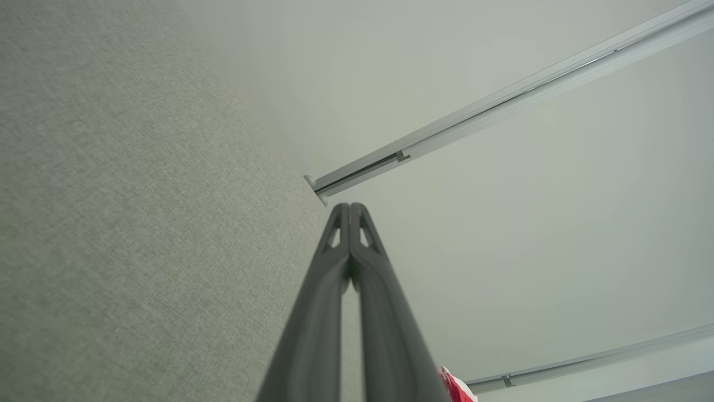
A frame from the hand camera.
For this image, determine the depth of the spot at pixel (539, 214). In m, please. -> 0.737 m
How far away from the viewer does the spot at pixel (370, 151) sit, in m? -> 0.715 m
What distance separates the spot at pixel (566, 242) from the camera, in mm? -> 764 mm
